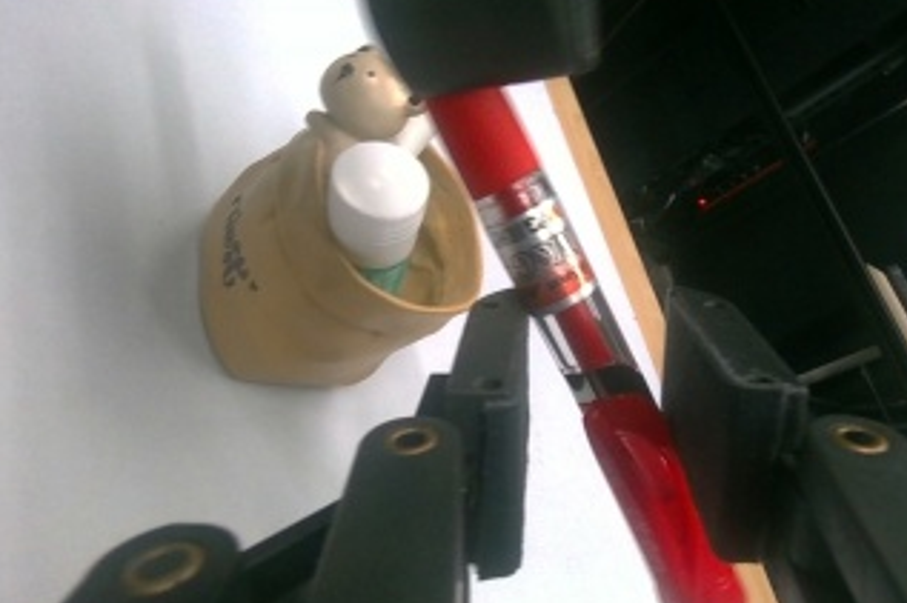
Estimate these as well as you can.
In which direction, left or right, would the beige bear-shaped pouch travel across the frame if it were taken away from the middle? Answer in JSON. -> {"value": "left"}
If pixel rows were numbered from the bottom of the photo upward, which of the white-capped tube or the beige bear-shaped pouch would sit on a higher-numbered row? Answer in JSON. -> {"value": "the white-capped tube"}
